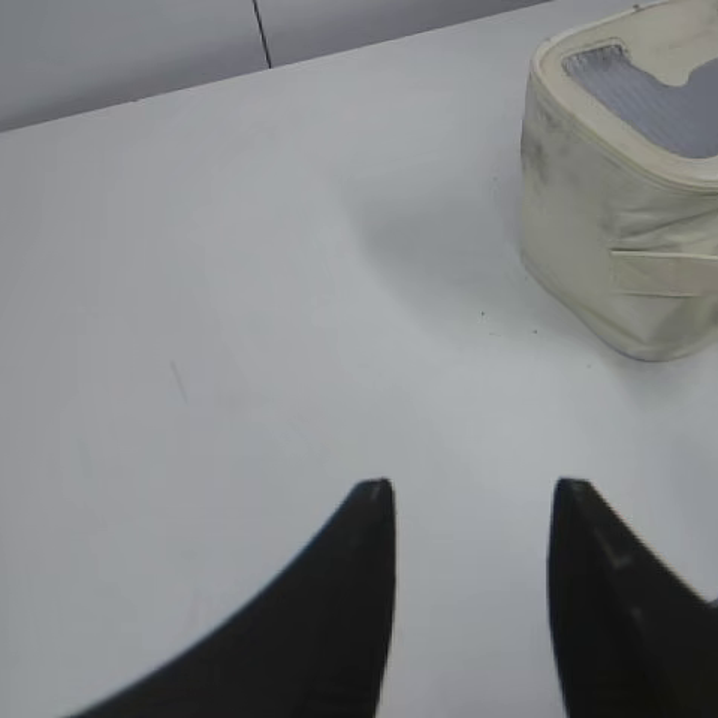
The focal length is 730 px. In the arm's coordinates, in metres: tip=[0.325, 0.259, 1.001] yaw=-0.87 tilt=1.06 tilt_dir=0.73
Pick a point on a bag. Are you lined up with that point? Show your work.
Bag: at (703, 135)
Where the gripper would land, going straight down: below the image
Offset right in the image ≈ 0.108 m
Offset up in the image ≈ 0.246 m
Image right, in the arm's axes = (cos(yaw), sin(yaw)) = (cos(-0.87), sin(-0.87)) = (0.645, -0.764)
Image up, in the arm's axes = (-sin(yaw), cos(yaw)) = (0.764, 0.645)
Move = offset right × image right + offset up × image up = 0.108 × (0.645, -0.764) + 0.246 × (0.764, 0.645) = (0.258, 0.076) m
Goal = tip + move = (0.325, 0.259) + (0.258, 0.076) = (0.583, 0.335) m
Distance to move = √(0.258² + 0.076²) = 0.269 m
Lined up (within 0.02 m)? 0.269 ≥ 0.02, so no
